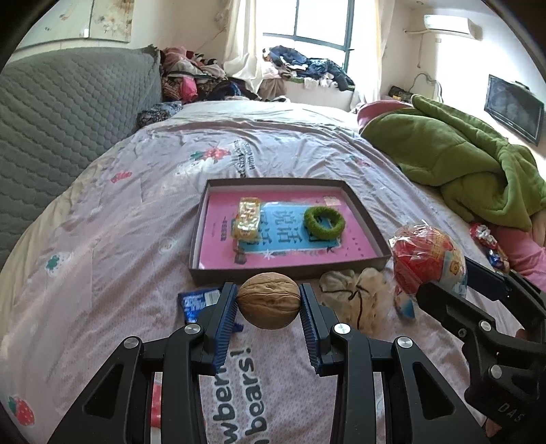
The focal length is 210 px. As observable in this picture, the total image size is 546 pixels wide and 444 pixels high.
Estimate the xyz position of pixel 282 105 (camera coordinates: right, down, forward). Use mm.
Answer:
(89, -882, 1257)

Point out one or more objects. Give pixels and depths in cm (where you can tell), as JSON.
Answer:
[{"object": "green blanket", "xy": [470, 164]}, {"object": "shallow box", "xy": [290, 271]}, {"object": "blue packet", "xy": [196, 304], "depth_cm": 22.5}, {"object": "brown walnut", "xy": [269, 301], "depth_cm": 10.0}, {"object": "beige drawstring pouch", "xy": [355, 294], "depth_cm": 21.3}, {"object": "green ring", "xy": [324, 222]}]

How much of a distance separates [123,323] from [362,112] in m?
1.041

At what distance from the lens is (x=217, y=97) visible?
1486 mm

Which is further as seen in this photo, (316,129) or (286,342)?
(316,129)

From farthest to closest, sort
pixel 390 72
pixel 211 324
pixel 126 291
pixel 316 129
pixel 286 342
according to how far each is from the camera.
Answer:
pixel 390 72, pixel 316 129, pixel 126 291, pixel 286 342, pixel 211 324

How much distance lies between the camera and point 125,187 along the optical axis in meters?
0.414

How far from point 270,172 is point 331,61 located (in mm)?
2872

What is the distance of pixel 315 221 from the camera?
0.343 m

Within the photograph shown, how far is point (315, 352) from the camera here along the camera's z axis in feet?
0.231

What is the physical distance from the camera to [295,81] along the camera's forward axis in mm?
2148

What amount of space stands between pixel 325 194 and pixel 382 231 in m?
0.146

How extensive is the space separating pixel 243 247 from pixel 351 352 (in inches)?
10.51

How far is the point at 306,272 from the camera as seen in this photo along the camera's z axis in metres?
0.274

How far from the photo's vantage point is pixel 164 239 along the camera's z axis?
0.313m

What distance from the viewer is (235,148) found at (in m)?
0.585

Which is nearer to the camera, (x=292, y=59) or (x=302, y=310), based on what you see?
(x=302, y=310)

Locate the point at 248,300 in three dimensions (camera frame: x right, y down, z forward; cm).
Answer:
(-1.0, 3.3, 10.2)
